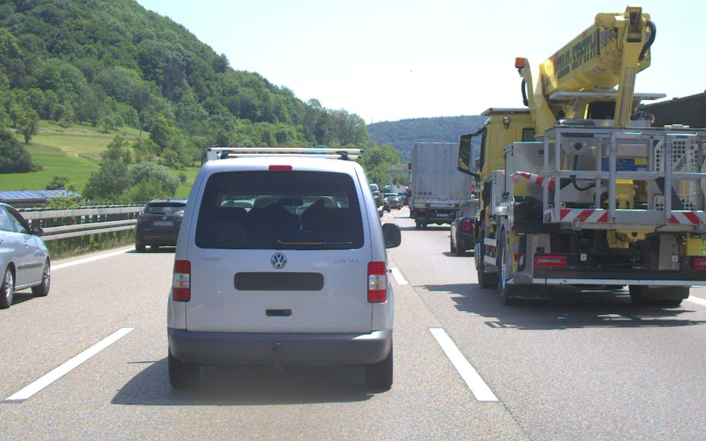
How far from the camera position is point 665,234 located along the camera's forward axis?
57.6ft

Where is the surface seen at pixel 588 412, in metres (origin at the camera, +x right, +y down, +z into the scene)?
(1.65, 1.33, 10.47)

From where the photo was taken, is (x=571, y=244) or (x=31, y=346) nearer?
(x=31, y=346)

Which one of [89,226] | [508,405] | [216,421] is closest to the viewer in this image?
[216,421]

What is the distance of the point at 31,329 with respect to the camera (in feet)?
54.8

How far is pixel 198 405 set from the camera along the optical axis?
10.8 meters

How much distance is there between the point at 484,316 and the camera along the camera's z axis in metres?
18.4

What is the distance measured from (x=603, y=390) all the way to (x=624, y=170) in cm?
688

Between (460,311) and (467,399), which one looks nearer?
(467,399)

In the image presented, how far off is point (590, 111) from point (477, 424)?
1016 cm

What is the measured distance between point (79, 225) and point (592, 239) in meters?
21.8

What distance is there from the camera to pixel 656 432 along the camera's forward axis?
958 cm

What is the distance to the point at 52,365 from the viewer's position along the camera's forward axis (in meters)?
13.2

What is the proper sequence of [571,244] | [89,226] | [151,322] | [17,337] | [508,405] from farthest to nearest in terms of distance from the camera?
[89,226]
[571,244]
[151,322]
[17,337]
[508,405]

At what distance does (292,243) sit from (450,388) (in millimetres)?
1877

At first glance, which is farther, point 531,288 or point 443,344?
point 531,288

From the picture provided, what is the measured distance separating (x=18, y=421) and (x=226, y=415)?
1401mm

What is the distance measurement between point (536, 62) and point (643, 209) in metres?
6.83

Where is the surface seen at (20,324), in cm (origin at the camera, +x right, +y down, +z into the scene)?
(-386, 120, 1729)

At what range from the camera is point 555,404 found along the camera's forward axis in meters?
10.9

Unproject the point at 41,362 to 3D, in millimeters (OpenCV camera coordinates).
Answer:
(-2809, 1271, 13425)

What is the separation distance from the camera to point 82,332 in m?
16.3

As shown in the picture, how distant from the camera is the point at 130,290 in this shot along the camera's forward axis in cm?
2335
